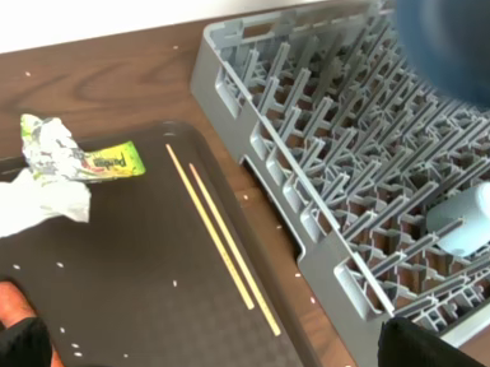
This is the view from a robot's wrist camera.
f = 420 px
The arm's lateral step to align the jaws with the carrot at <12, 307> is 0.197 metres to the left.
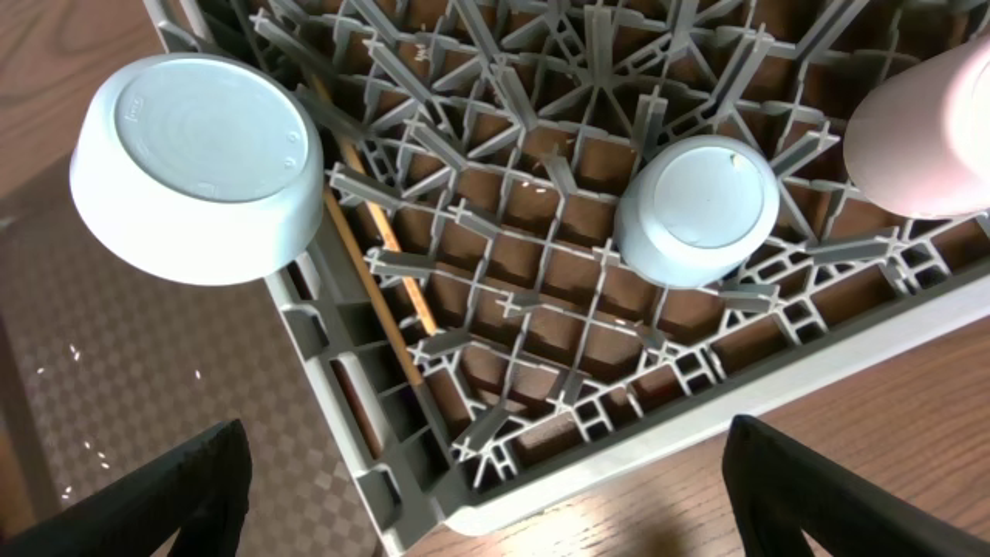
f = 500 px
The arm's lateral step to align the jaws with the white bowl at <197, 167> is 0.132 metres to the left.
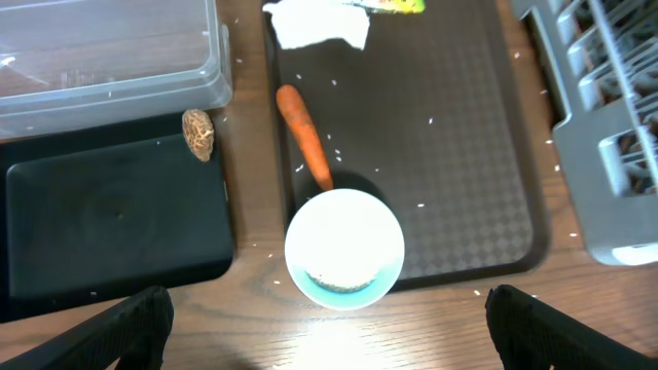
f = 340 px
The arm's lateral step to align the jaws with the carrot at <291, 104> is 0.045 metres to the left.
